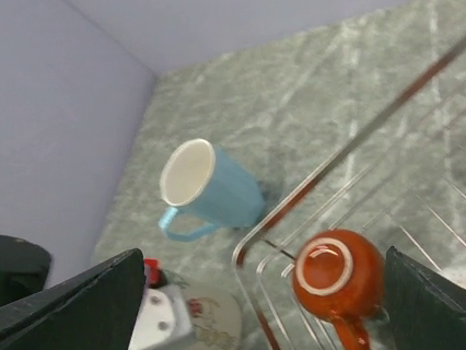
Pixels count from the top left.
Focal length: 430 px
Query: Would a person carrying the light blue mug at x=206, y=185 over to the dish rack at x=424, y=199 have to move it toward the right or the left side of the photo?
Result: right
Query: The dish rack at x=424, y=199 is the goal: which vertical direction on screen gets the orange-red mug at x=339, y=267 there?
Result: up
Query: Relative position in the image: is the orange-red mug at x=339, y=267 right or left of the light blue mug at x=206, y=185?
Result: right
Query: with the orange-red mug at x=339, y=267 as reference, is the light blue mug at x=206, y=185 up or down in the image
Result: up
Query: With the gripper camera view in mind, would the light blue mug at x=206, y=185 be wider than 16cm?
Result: No.
